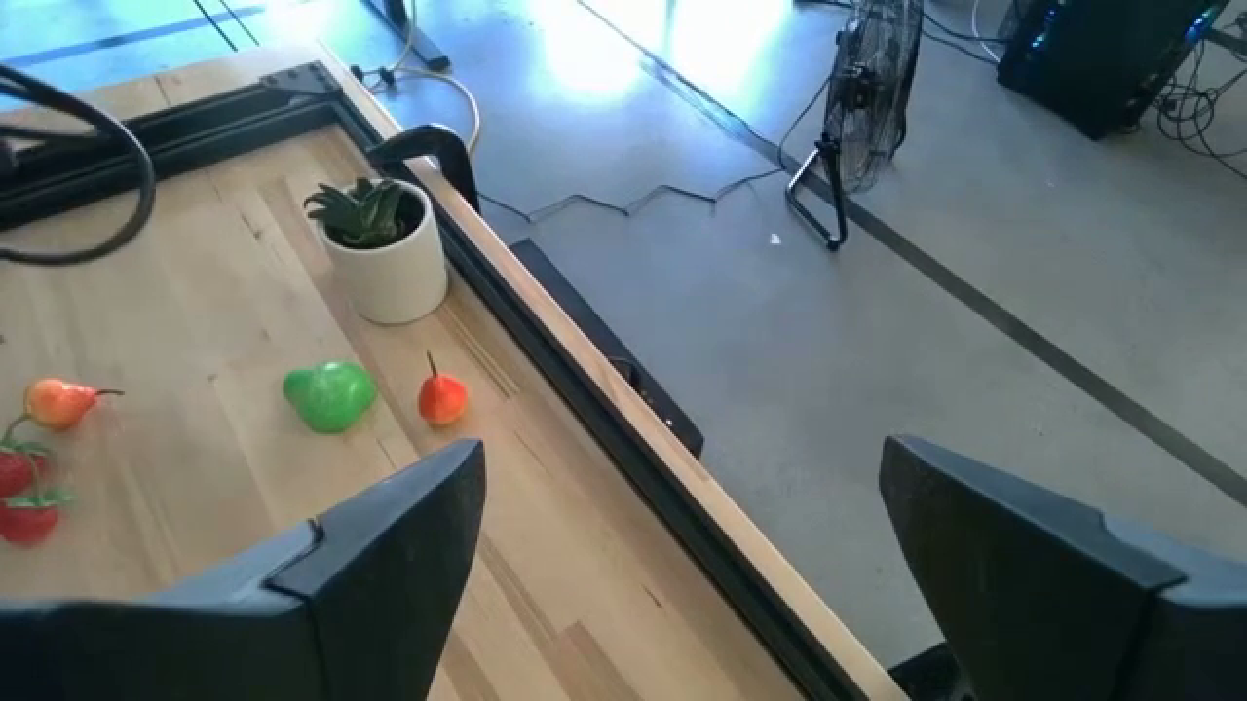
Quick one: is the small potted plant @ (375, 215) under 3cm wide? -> no
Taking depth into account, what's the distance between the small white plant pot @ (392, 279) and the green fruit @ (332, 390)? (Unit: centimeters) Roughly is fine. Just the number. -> 8
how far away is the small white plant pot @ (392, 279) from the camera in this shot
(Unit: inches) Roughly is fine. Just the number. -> 17
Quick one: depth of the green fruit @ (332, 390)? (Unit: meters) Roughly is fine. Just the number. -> 0.40
